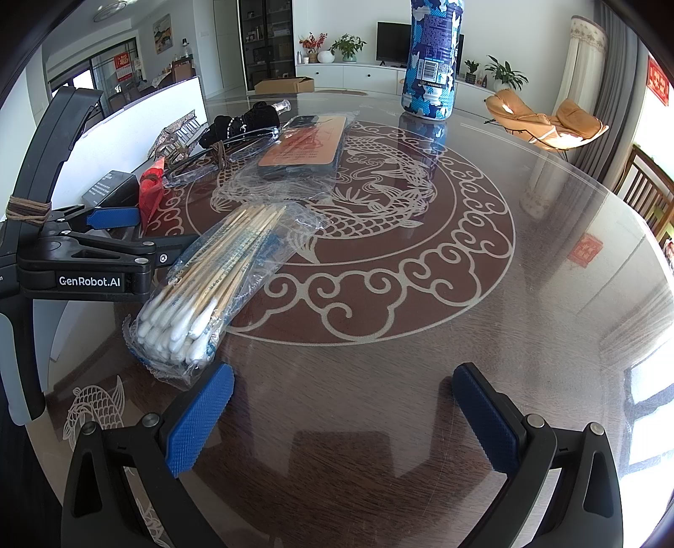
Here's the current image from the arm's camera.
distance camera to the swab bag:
0.117 m
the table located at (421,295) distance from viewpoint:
0.141 m
